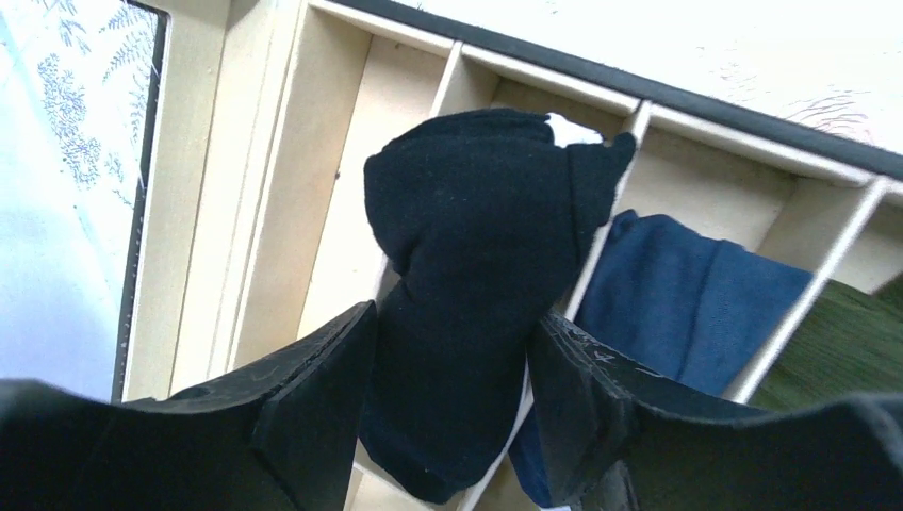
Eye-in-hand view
Camera distance of the dark cloth seen at column 490, row 201, in inches? Just the number.
Answer: 4.5
Give me the side offset to the blue garment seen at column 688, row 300, measured from the fingertips. (Unit: inches) Just the number. Count right as positive.
Answer: +2.7
Exercise: find the lateral displacement from the fingertips to the dark cloth seen at column 490, row 201. (Unit: inches) Just the number. Positive means right.
Answer: +0.4
